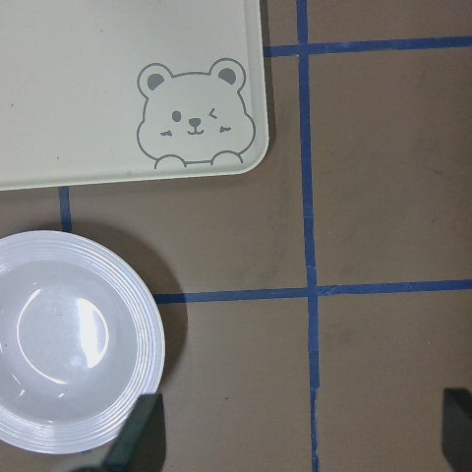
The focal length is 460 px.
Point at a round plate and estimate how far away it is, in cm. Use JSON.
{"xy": [58, 331], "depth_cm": 47.1}
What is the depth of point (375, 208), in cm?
45.9
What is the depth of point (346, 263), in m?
0.47
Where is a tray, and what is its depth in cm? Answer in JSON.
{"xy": [88, 90], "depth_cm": 44.5}
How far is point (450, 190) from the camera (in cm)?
45.6
